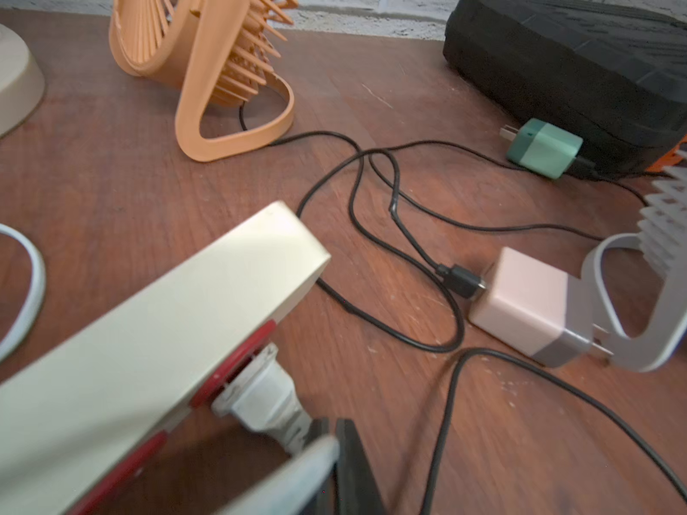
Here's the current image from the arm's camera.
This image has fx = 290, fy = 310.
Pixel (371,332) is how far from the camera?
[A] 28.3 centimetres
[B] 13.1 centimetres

[B] 13.1 centimetres

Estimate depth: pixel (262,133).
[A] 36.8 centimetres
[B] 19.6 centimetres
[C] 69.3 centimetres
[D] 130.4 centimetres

[B] 19.6 centimetres

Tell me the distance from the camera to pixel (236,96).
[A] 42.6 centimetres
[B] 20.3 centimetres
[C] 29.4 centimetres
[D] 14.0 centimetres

[B] 20.3 centimetres

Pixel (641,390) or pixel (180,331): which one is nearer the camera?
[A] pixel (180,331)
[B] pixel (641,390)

[A] pixel (180,331)

